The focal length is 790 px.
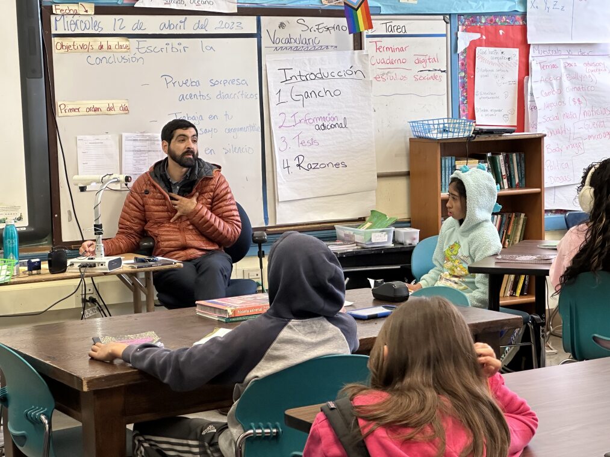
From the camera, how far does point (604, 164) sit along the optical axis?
313 cm

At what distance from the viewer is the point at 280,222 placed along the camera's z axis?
4980 millimetres

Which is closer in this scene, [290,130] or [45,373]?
[45,373]

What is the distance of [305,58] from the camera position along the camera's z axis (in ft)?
16.2

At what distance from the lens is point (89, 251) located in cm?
400

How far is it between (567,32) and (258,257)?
2717 mm

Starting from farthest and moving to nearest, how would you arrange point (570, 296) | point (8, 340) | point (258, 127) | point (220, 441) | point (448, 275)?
1. point (258, 127)
2. point (448, 275)
3. point (570, 296)
4. point (8, 340)
5. point (220, 441)

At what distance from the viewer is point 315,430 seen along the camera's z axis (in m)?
1.37

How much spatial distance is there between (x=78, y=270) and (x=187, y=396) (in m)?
1.72

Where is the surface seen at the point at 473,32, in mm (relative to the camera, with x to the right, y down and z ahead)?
(1139, -1324, 5355)

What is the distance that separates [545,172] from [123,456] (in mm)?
4212

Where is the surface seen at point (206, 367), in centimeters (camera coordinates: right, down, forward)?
(-25, 35, 201)

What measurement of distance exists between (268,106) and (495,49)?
5.52 ft

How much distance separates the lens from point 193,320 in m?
2.63

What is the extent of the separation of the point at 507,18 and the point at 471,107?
658 mm

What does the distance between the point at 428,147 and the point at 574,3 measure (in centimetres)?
162

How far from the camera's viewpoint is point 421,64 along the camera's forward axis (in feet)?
17.2

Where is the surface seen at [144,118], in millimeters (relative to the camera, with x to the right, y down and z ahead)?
(-927, -637, 4574)

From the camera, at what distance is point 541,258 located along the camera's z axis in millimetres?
3809

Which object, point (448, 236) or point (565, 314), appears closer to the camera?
point (565, 314)

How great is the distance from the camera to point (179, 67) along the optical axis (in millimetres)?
4641

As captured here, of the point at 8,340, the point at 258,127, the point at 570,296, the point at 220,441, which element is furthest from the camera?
the point at 258,127

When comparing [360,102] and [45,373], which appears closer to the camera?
[45,373]
